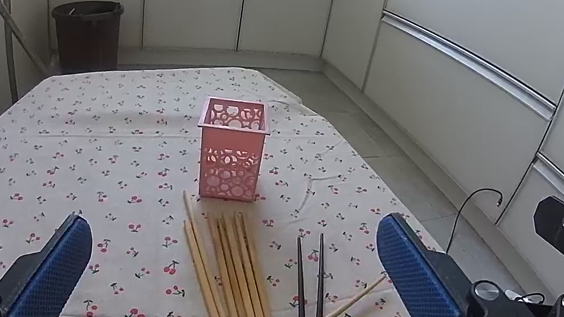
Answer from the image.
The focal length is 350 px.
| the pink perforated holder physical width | 7 cm |
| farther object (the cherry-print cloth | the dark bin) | the dark bin |
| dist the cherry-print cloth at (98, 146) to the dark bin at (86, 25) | 70 cm |
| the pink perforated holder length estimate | 12 cm |
